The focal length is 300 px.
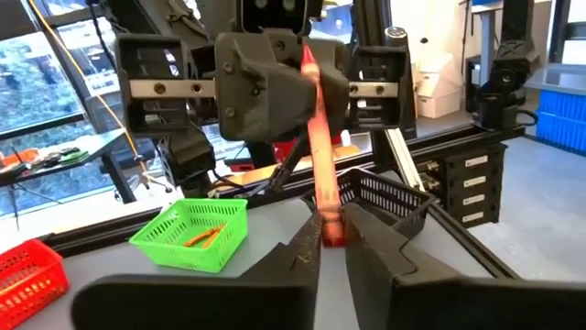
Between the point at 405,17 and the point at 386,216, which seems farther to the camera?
the point at 405,17

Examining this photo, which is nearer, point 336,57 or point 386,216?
point 336,57

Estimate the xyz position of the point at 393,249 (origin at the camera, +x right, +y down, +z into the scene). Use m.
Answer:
(0.023, 0.019, 0.069)

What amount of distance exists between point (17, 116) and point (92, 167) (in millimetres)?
768

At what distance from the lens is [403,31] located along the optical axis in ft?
5.608

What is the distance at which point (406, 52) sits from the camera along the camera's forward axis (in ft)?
0.678

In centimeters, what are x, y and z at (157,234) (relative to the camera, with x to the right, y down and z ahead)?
(-22.2, 10.6, 47.2)

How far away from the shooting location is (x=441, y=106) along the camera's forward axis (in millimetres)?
2895

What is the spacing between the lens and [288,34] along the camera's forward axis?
0.182 m

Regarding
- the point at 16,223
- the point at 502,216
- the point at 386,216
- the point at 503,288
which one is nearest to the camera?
the point at 503,288

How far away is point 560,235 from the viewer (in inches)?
50.61

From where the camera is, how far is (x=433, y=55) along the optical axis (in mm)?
2790

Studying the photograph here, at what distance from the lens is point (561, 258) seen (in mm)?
1181

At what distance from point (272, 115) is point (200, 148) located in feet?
1.330

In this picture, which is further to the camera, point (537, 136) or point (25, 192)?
point (25, 192)

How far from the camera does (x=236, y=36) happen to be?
0.160 meters

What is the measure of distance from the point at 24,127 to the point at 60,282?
10.977 ft

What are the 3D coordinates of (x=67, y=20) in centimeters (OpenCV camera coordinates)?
(-201.7, -129.9, 258.8)

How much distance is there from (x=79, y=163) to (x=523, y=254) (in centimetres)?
221.5

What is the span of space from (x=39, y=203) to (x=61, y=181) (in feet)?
1.207

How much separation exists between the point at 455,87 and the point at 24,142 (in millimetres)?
4241

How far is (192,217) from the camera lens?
52.1 cm

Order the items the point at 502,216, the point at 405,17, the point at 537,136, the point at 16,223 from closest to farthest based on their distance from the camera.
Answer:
the point at 502,216
the point at 537,136
the point at 405,17
the point at 16,223
